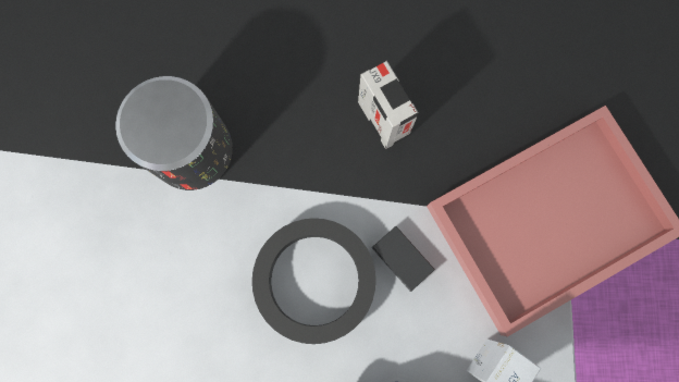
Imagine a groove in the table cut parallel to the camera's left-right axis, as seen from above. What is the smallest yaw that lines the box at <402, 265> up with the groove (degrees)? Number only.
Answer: 49
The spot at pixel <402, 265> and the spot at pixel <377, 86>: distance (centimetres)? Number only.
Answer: 16
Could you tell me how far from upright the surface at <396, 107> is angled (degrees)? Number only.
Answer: 90
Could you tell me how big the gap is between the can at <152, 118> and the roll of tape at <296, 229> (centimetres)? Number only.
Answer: 7
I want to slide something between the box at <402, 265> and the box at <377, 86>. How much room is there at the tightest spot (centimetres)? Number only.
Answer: 7
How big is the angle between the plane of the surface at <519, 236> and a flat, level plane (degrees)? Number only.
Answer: 0
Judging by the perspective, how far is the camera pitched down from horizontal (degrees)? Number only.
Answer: 82
